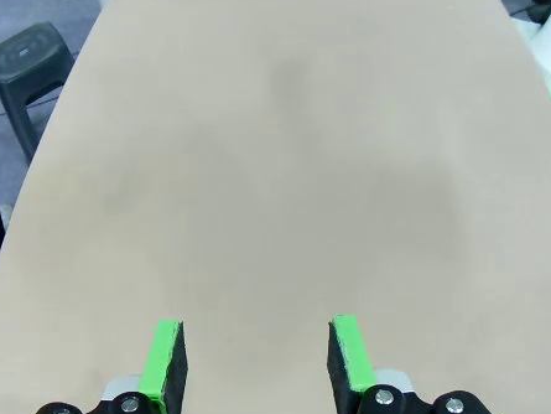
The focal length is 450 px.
in the picture how much farther away the dark stool located at (35, 52) is than the surface at (487, 96)
Use centimetres. Digits only.
Answer:
75.2
What's the depth of the surface at (380, 81) in this frame in centimetres? Digits only.
Answer:
48.0
Determine whether the surface at (471, 362) or the surface at (281, 3) is closer to the camera.
Answer:
surface at (471, 362)
whats closer to the camera the surface at (280, 236) or the surface at (170, 58)
Answer:
surface at (280, 236)
Let me know the depth of the surface at (518, 345). Use centimetres. Digits only.
Answer:
32.4
